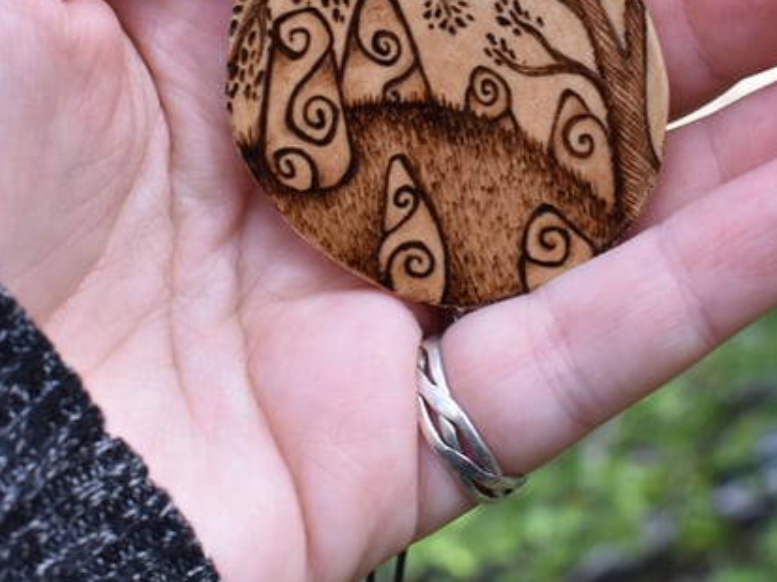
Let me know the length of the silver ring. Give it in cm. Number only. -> 2.0
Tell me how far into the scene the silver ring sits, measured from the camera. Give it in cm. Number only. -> 20.8
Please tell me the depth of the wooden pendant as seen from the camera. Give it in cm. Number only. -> 22.0
